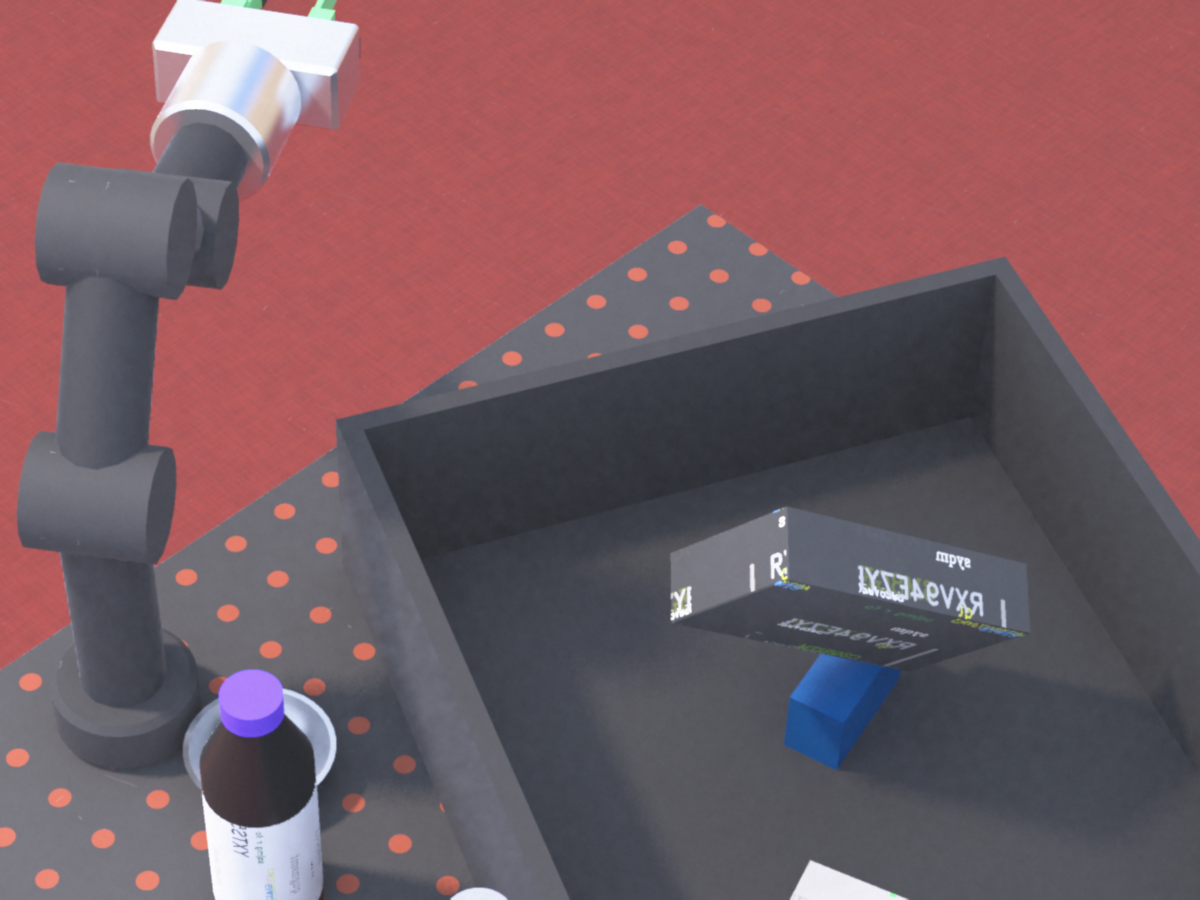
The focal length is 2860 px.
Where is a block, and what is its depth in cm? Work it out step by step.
Pixel: (835, 707)
Edge pixels: (800, 752), (862, 662)
Size in pixels = √((862 − 800)² + (752 − 662)²) = 109 px
True size ≈ 5.9 cm
Depth = focal length × true size / size in pixels = 2860 × 5.9 / 109 = 154.8 cm
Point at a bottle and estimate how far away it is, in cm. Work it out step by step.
Pixel: (260, 797)
Edge pixels: (202, 790), (316, 782)
Size in pixels = √((316 − 202)² + (790 − 782)²) = 114 px
True size ≈ 5.4 cm
Depth = focal length × true size / size in pixels = 2860 × 5.4 / 114 = 135.5 cm
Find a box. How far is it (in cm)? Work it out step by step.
Pixel: (848, 591)
Edge pixels: (671, 553), (1029, 626)
Size in pixels = √((1029 − 671)² + (626 − 553)²) = 365 px
True size ≈ 18.8 cm
Depth = focal length × true size / size in pixels = 2860 × 18.8 / 365 = 147.3 cm
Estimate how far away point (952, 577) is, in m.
1.44
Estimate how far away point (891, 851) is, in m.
1.49
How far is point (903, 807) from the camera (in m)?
1.51
